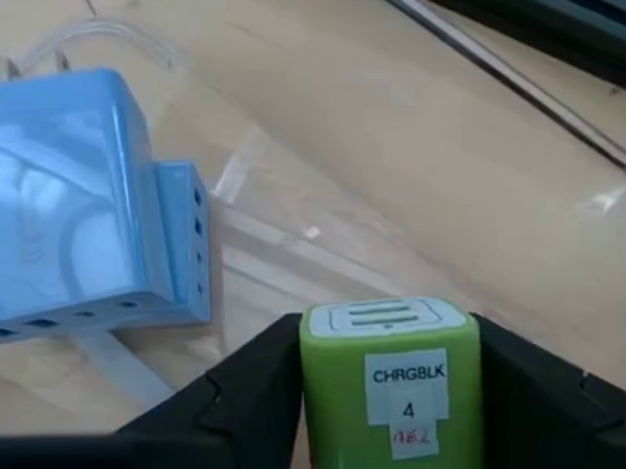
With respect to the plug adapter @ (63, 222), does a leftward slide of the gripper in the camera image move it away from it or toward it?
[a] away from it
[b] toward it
b

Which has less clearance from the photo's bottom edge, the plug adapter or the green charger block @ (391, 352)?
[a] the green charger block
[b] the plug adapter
a

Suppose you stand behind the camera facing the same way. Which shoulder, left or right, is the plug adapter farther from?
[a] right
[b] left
a

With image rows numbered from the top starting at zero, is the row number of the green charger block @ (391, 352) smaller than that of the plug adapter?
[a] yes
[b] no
b

